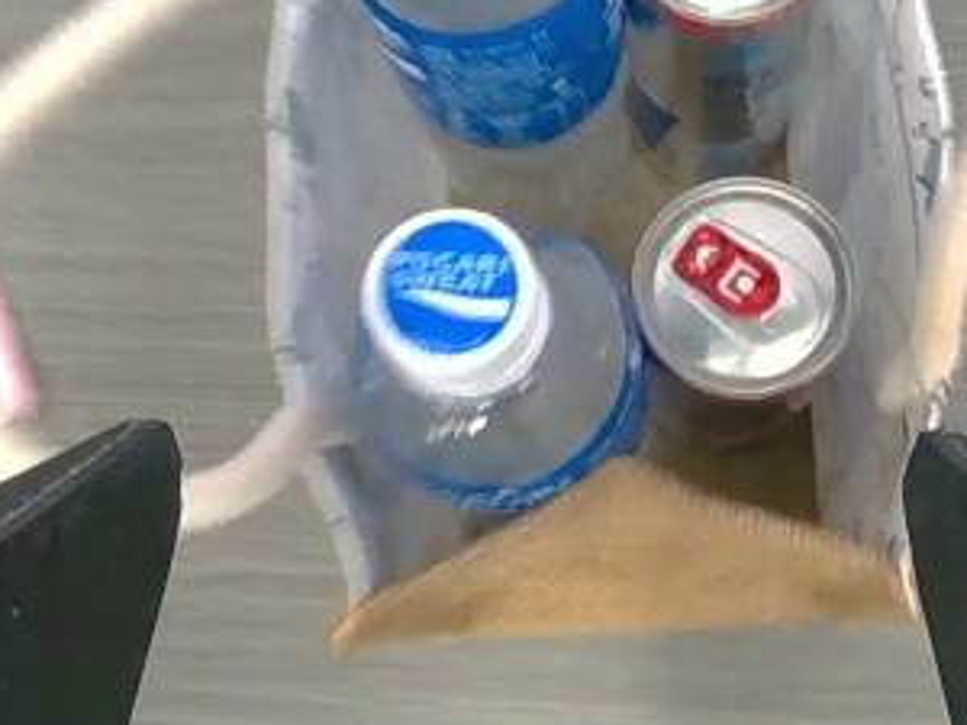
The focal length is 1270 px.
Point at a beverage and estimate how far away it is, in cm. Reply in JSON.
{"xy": [501, 385], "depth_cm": 22.9}
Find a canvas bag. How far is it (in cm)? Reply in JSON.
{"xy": [643, 546], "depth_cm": 27.5}
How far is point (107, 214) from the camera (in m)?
0.446
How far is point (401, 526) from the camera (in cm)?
27.1
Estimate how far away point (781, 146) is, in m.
0.426
